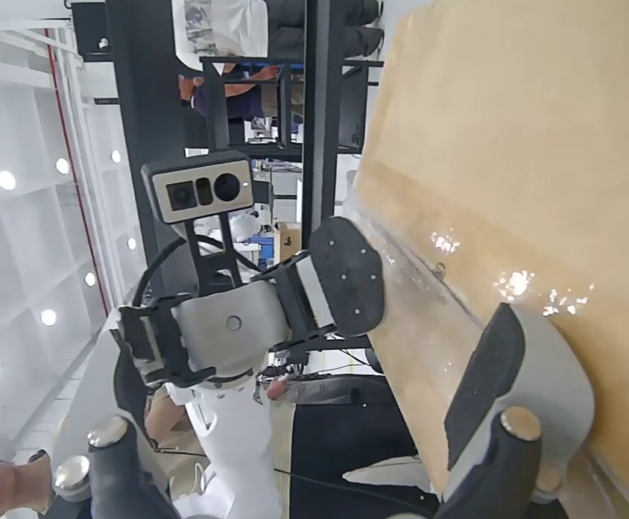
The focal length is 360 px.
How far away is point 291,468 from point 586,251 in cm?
78.2

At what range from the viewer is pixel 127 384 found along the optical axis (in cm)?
9.4

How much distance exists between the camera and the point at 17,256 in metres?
4.29

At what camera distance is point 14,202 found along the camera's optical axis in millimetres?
4257

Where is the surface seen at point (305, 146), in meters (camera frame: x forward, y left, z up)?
(0.880, 0.025, 0.266)

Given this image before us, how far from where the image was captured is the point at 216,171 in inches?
9.32

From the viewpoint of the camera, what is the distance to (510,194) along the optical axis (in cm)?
11.0

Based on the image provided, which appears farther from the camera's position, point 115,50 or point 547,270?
point 115,50

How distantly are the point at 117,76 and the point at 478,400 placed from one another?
2.254 ft

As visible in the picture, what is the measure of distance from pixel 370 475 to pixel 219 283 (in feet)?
2.33

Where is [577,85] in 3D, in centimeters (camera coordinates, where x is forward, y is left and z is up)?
(8.8, -6.6, 4.4)

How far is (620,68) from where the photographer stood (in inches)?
3.01

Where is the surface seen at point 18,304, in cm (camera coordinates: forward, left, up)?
(431.2, 362.1, -55.4)

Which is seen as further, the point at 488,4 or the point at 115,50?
the point at 115,50

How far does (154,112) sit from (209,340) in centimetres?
61.8

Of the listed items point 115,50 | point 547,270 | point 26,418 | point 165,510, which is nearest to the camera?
point 165,510

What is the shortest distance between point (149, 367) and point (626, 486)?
174 millimetres

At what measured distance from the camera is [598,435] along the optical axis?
75 millimetres

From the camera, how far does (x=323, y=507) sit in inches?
27.77

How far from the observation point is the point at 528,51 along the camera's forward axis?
0.353ft

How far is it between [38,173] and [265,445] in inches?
220.16

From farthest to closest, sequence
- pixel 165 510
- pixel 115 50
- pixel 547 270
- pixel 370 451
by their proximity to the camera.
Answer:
pixel 370 451, pixel 115 50, pixel 547 270, pixel 165 510

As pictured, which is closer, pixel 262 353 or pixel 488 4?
pixel 488 4
